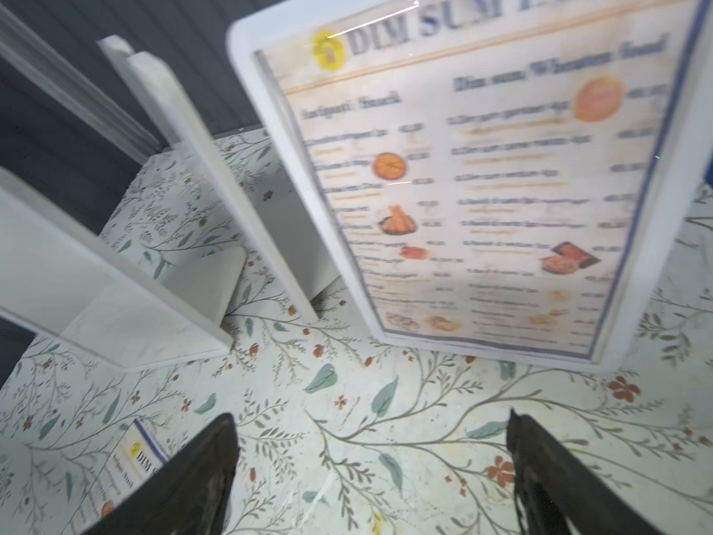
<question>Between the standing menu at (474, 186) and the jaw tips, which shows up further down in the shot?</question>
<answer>The jaw tips.</answer>
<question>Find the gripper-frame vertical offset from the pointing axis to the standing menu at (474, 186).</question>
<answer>Up: 2.0 in.</answer>
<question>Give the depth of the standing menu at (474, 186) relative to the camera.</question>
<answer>Approximately 5.5 in.</answer>
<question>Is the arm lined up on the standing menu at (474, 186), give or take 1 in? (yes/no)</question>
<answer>No.</answer>
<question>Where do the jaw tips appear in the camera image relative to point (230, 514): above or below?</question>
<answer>Above.</answer>
